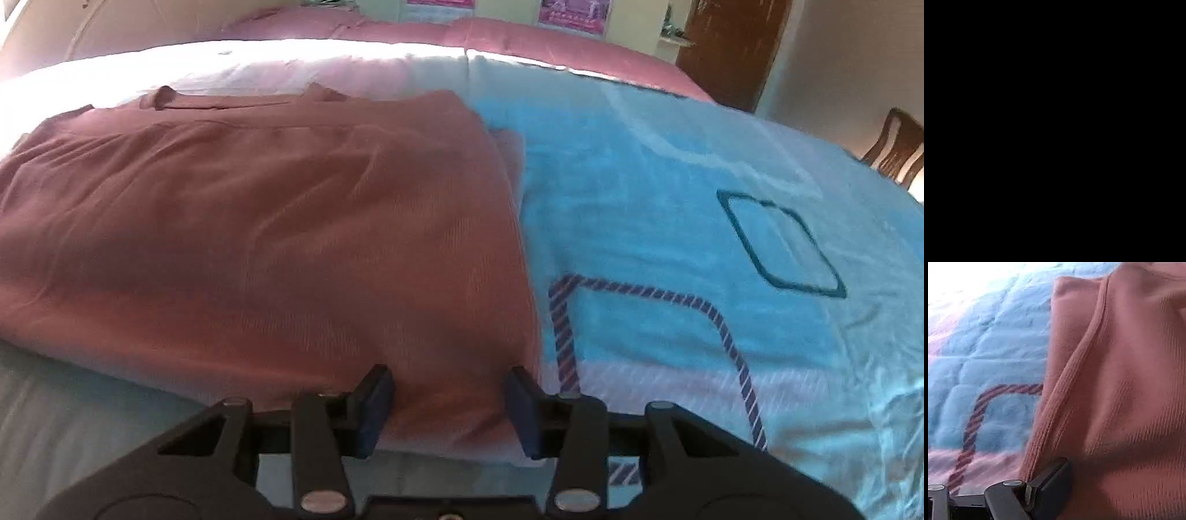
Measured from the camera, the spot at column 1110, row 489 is 0.144 meters away.
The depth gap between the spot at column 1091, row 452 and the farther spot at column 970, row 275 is 0.254 meters.
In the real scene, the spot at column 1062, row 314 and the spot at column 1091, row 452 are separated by 0.142 meters, point to point.
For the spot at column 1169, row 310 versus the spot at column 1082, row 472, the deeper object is the spot at column 1169, row 310.
